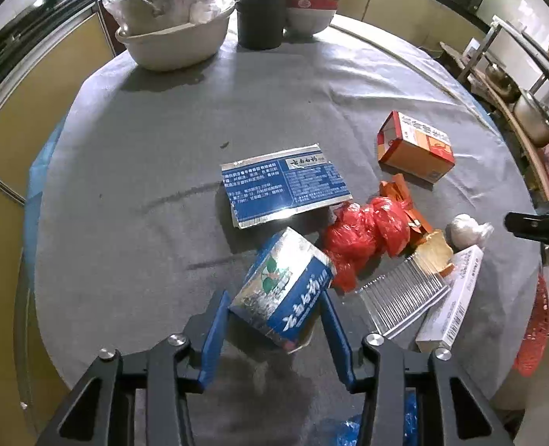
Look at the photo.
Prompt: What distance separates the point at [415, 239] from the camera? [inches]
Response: around 7.3 in

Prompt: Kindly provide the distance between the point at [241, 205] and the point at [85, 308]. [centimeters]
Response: around 17.9 cm

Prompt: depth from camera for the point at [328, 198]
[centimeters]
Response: around 18.0 cm

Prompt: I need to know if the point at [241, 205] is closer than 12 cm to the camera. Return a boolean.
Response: false

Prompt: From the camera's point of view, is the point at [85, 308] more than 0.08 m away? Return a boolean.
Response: true

